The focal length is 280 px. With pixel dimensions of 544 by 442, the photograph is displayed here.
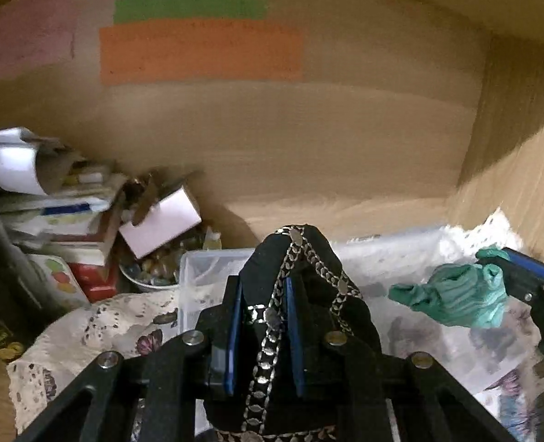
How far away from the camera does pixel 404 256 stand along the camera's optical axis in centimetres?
32.6

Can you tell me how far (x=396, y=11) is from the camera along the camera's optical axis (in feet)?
0.776

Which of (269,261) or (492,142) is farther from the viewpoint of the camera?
(492,142)

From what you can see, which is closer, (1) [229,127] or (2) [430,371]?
(2) [430,371]

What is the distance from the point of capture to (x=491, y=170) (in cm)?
33.9

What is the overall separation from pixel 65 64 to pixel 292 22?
0.229 meters

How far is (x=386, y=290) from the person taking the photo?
0.285m

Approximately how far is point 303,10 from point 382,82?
5.00 inches

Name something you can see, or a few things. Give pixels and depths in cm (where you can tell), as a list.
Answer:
- bowl (153,274): 23.5 cm
- clear plastic box (201,270)

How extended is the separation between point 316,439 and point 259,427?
2.2cm

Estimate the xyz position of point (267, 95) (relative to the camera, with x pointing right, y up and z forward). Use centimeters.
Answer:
(-0.4, 12.8, 26.9)

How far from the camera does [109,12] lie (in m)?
0.175

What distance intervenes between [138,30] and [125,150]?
0.124 m

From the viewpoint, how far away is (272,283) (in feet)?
0.374

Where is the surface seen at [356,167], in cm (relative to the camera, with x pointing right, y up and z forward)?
(10.9, 6.8, 34.8)

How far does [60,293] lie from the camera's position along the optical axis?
0.633 feet

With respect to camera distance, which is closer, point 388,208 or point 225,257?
point 225,257

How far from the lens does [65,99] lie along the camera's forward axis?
0.206 m
